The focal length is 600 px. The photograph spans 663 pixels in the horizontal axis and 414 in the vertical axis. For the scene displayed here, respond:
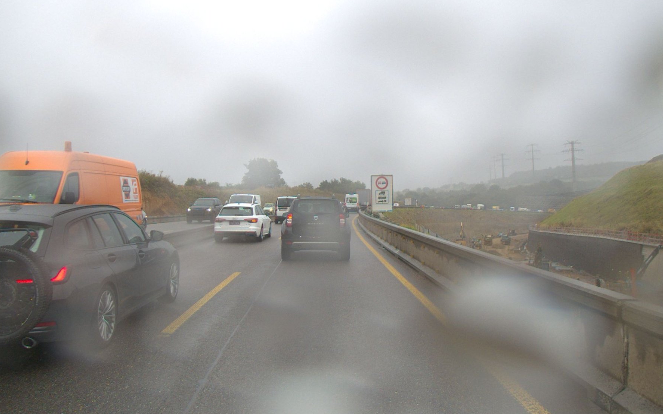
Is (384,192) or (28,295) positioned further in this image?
(384,192)

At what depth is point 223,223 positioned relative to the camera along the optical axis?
21868 mm

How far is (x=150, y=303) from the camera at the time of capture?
7.81 metres

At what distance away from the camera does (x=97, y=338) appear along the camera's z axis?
19.3ft

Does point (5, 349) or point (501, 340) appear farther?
point (501, 340)

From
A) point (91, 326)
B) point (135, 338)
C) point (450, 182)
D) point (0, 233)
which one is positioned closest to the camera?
point (0, 233)

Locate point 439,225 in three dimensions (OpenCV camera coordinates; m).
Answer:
(6.14, 1.02, 34.04)

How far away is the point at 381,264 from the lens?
14.8m

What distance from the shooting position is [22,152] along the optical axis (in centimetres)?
470

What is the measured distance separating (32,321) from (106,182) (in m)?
11.0

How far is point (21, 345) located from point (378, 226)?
18.8 metres

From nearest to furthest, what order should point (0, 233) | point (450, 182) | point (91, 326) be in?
point (0, 233)
point (91, 326)
point (450, 182)

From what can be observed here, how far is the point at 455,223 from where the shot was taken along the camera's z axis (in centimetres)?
3393

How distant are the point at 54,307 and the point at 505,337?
459 cm

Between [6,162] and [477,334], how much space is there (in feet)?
16.9

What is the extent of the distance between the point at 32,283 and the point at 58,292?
0.69 feet

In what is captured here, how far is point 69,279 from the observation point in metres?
5.43

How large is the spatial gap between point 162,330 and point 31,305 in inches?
92.2

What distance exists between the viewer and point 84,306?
516 cm

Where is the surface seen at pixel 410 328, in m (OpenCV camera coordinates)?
(4.39, 6.44, 33.63)

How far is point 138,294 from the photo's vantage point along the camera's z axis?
7159 millimetres

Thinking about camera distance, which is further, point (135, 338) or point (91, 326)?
point (135, 338)

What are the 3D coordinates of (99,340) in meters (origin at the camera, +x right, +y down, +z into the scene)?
(-2.15, 1.18, 5.59)
